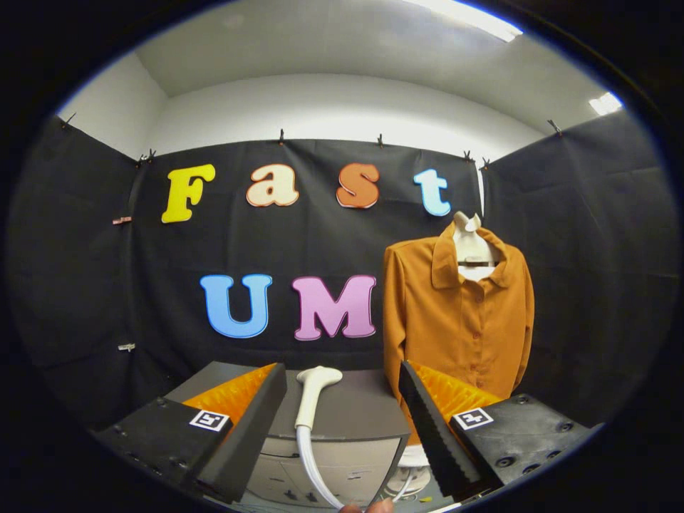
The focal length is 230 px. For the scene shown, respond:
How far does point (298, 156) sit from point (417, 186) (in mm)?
625

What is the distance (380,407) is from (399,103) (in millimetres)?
1801

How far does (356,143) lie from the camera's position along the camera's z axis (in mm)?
1091

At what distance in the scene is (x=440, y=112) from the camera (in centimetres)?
127.2

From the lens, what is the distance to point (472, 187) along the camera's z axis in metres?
1.207

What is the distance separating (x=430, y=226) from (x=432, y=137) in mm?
713

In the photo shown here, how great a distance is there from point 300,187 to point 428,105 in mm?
1252

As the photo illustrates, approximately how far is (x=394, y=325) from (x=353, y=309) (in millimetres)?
542

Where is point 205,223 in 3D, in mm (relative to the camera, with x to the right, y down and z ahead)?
(-604, -174, 901)

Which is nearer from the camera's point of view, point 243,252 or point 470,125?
point 243,252

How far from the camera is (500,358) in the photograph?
17.40 inches

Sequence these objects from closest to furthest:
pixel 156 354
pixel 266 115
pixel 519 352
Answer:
1. pixel 519 352
2. pixel 156 354
3. pixel 266 115

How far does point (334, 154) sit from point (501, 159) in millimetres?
982

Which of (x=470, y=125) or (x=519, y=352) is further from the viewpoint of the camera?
(x=470, y=125)

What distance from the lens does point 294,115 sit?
1.076 metres

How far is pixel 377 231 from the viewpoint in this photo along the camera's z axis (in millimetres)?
1058

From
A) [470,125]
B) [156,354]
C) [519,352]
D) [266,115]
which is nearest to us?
[519,352]

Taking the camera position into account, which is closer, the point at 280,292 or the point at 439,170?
the point at 280,292

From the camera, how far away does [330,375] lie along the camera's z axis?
50.0 cm

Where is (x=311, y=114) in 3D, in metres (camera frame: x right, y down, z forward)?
(-0.179, -0.938, 1.095)

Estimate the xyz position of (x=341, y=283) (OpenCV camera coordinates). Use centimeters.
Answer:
(-0.2, 13.6, 100.3)

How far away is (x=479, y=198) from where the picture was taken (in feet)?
3.969

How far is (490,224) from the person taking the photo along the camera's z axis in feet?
3.866
